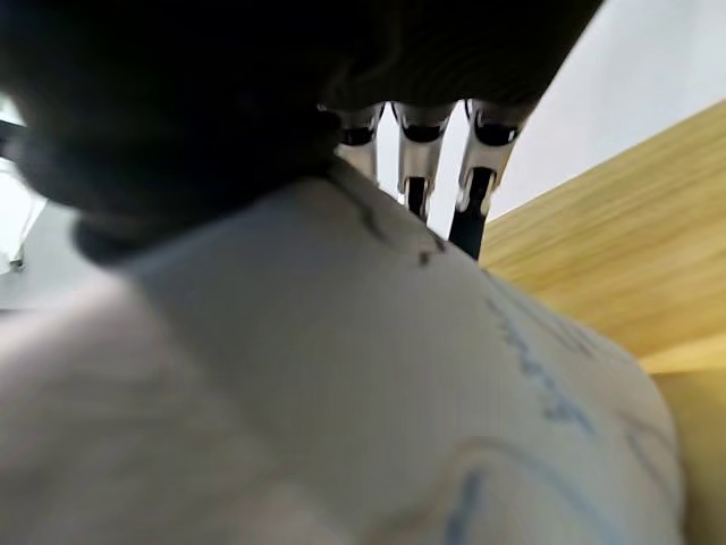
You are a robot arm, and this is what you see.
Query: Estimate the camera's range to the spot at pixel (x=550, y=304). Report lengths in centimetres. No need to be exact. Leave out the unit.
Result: 19
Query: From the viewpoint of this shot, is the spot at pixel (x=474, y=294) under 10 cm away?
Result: Yes.
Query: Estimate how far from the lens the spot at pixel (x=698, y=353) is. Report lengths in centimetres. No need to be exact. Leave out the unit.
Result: 15
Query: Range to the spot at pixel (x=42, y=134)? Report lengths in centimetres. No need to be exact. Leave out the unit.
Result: 4
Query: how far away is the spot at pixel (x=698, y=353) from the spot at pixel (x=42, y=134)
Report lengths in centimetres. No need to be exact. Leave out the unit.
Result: 22
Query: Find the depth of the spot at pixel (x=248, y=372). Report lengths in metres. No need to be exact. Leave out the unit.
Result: 0.05
